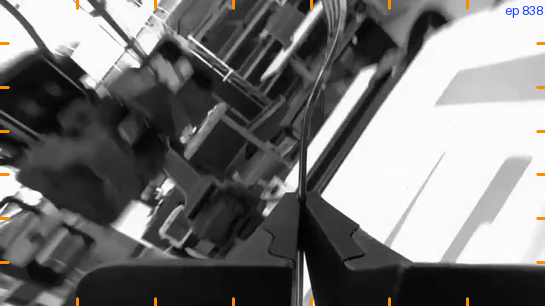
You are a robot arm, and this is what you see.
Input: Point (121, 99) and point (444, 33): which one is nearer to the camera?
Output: Point (121, 99), it seems.
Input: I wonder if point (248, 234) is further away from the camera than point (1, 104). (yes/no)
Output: yes
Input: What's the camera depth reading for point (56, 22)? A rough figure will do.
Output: It's roughly 2856 millimetres from the lens.
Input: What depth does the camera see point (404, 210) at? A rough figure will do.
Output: Close to 261 millimetres.
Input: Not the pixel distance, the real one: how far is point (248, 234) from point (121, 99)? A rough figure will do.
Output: Roughly 260 millimetres.
